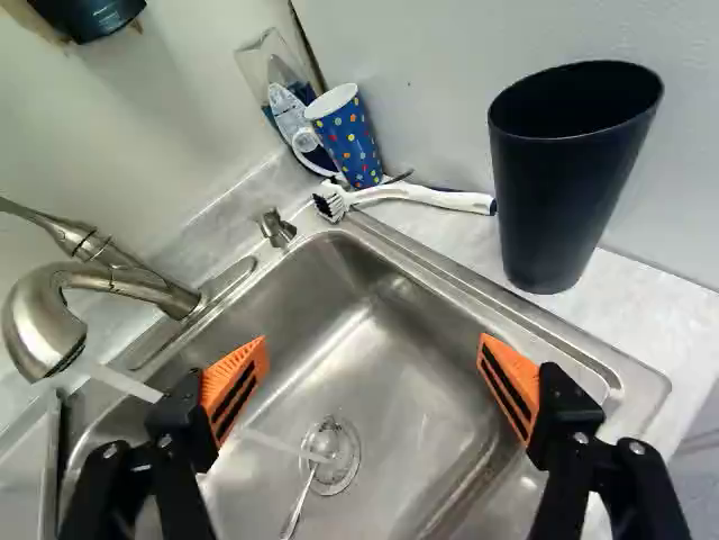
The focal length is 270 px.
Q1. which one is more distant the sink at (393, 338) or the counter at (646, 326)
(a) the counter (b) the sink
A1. b

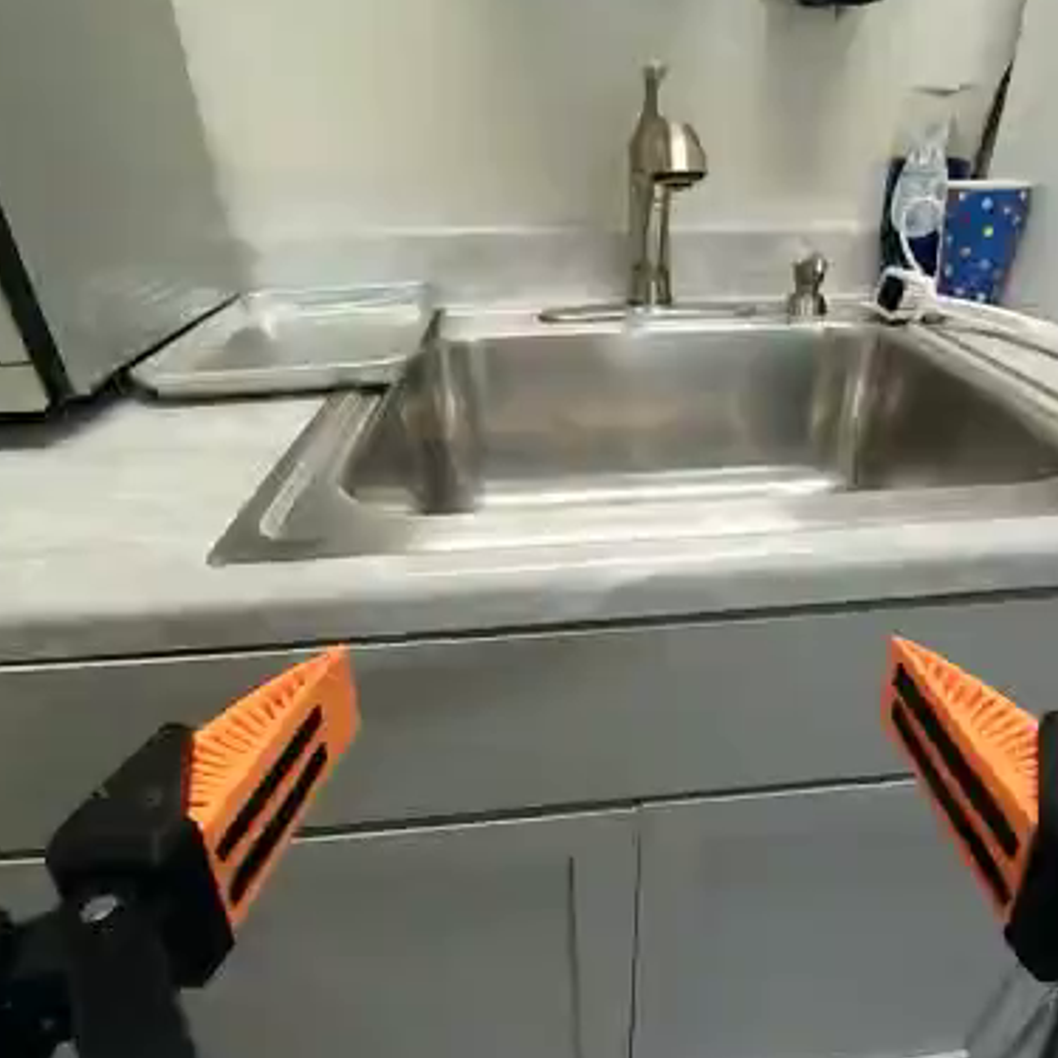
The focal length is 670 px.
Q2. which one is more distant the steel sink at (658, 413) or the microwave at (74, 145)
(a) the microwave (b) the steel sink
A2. b

